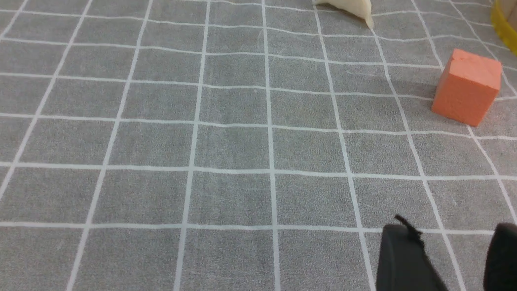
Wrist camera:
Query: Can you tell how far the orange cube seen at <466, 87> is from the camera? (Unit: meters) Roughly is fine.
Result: The camera is separated from the orange cube seen at <466, 87> by 0.31 m.
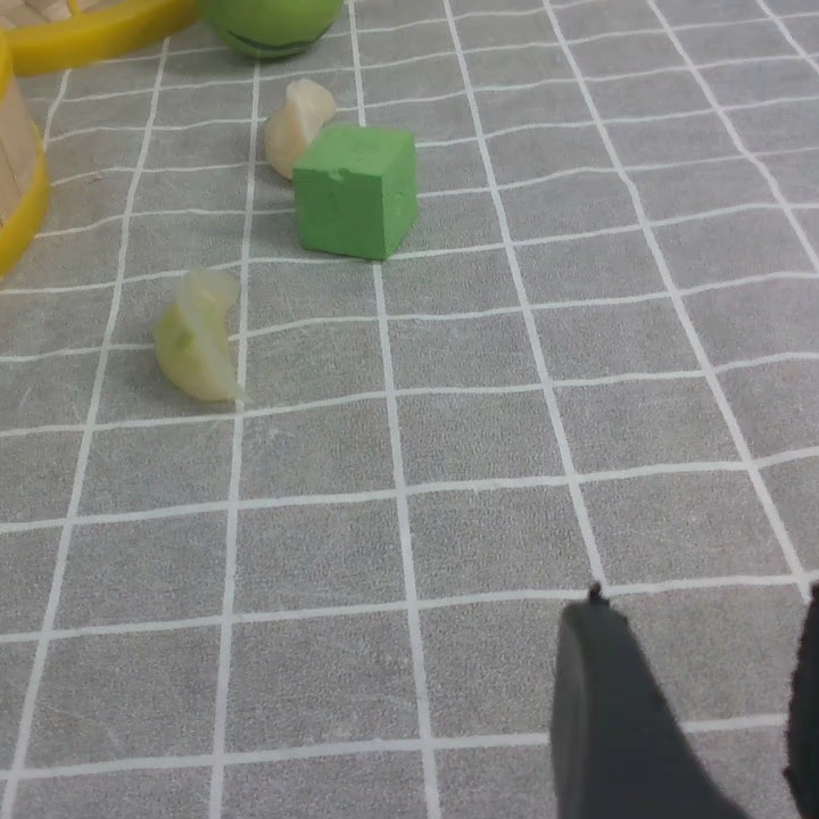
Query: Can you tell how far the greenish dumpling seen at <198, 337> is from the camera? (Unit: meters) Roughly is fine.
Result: The camera is separated from the greenish dumpling seen at <198, 337> by 0.33 m.
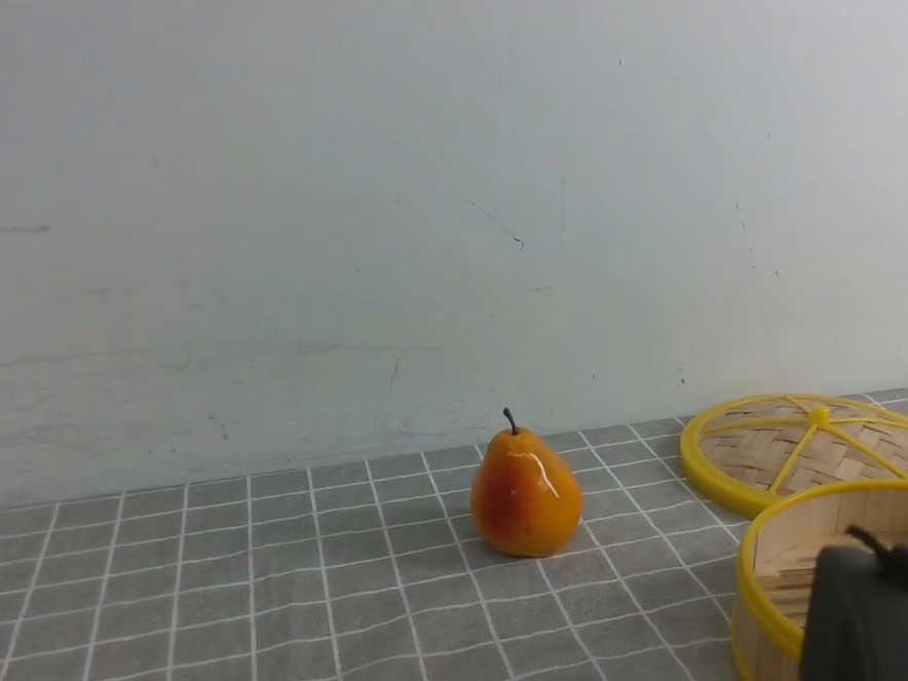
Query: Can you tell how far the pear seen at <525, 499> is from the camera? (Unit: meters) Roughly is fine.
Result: The camera is separated from the pear seen at <525, 499> by 0.61 m.
